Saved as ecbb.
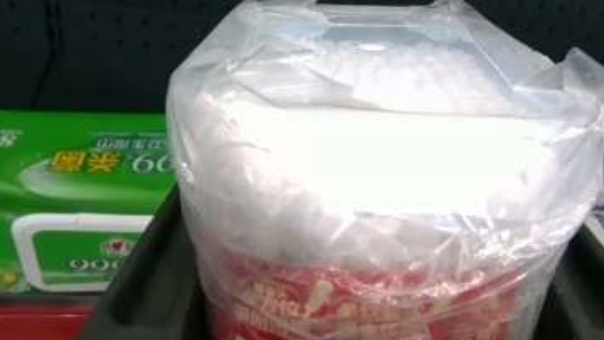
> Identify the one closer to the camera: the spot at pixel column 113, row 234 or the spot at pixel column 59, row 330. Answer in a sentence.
In the comparison between the spot at pixel column 113, row 234 and the spot at pixel column 59, row 330, the closer to the camera is the spot at pixel column 113, row 234.
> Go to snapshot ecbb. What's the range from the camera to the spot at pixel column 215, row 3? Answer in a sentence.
The scene depth at the spot at pixel column 215, row 3 is 531 mm.
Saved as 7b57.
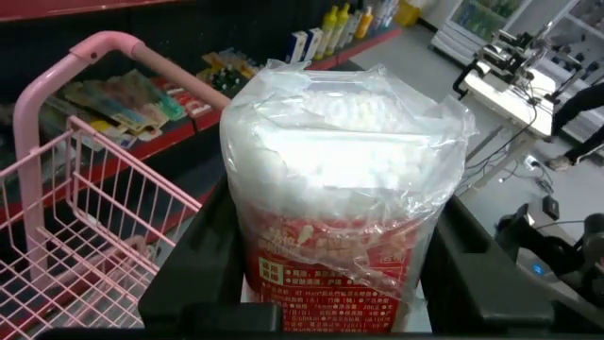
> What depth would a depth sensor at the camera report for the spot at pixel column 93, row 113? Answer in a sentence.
The distance between the lens and the spot at pixel column 93, row 113 is 799 mm.
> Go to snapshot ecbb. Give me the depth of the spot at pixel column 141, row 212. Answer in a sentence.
The distance from the camera to the spot at pixel column 141, row 212 is 243 mm.
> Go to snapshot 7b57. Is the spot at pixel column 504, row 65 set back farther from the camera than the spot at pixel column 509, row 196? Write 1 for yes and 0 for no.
0
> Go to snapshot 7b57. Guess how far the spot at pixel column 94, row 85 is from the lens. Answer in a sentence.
In camera coordinates, the spot at pixel column 94, row 85 has a depth of 861 mm.
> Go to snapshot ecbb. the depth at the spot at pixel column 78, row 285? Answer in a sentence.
Along the camera's viewing axis, the spot at pixel column 78, row 285 is 263 mm out.
